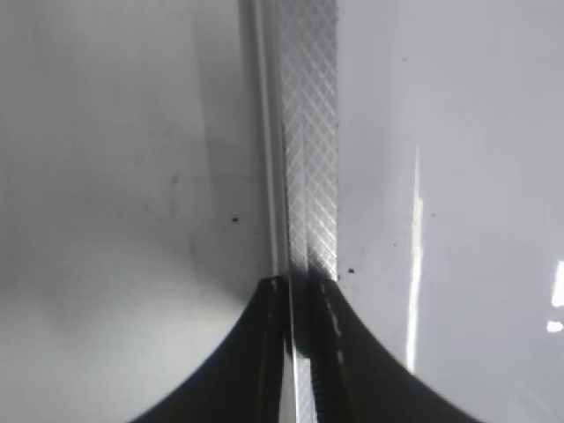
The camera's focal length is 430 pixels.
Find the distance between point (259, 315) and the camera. Around 9.6 centimetres.
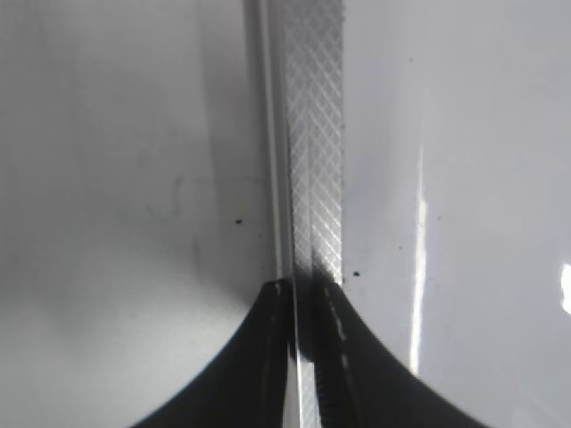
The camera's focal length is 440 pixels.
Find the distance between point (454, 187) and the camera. Around 13.4 centimetres.
